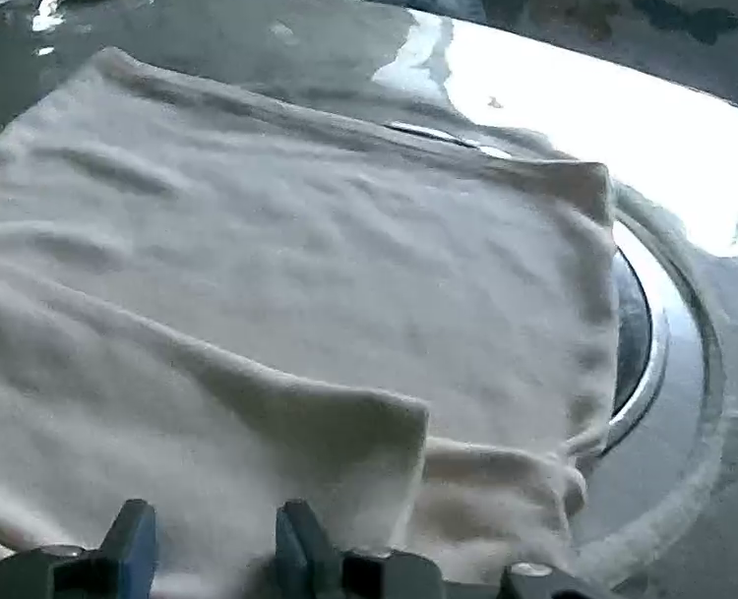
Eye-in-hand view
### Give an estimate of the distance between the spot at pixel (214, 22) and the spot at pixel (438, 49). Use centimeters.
16.1cm

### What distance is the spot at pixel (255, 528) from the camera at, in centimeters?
16.7cm

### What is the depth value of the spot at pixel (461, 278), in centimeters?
28.2cm

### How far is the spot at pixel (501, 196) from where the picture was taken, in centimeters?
33.8cm

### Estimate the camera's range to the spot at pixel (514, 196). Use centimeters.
33.9cm

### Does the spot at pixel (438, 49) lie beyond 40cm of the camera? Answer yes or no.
yes

